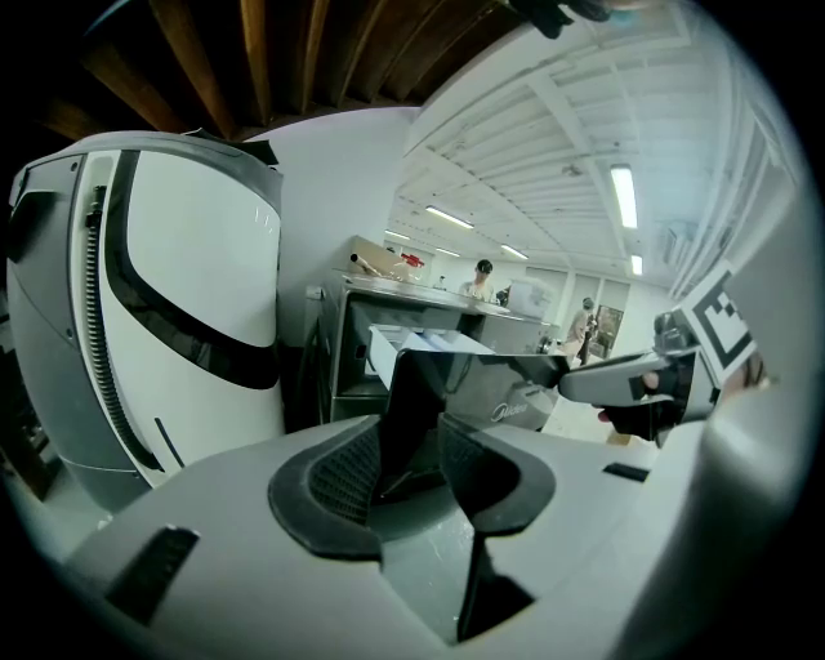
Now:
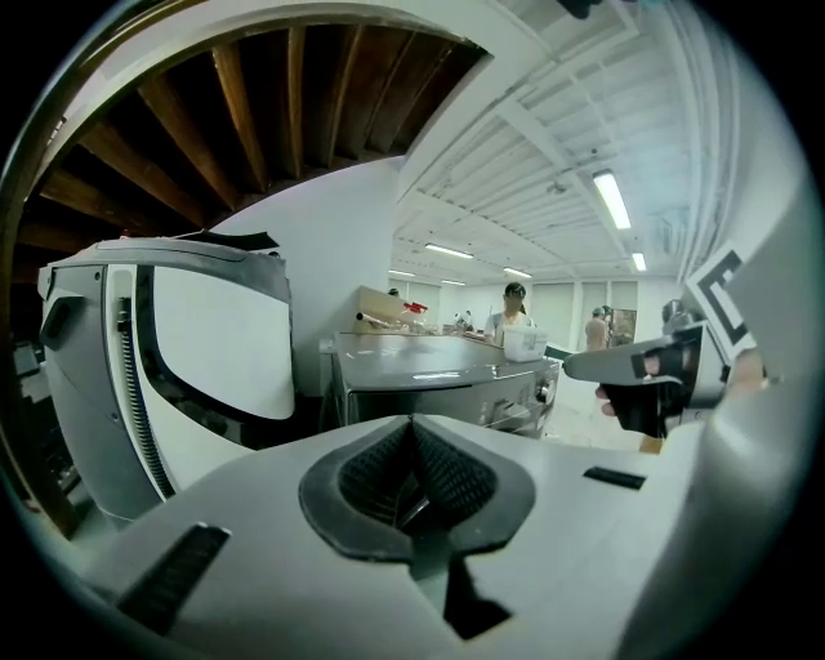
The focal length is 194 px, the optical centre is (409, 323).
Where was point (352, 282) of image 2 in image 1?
[347, 231]
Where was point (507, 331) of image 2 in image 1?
[515, 282]
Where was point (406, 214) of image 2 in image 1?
[411, 172]
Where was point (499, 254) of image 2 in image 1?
[499, 230]
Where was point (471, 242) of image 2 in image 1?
[473, 212]
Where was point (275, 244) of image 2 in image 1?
[274, 160]
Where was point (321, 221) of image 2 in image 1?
[322, 161]
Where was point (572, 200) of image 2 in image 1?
[584, 188]
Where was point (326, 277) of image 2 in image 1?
[320, 222]
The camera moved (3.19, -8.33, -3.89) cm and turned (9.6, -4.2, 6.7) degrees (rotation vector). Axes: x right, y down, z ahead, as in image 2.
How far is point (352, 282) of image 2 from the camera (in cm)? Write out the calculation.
Match in image 1: (347, 231)
Lens distortion: too large to triangulate
Estimated depth ≈ 161.6 cm
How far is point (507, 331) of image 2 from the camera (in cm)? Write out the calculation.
Match in image 1: (515, 282)
Lens distortion: too large to triangulate
Estimated depth ≈ 50.3 cm
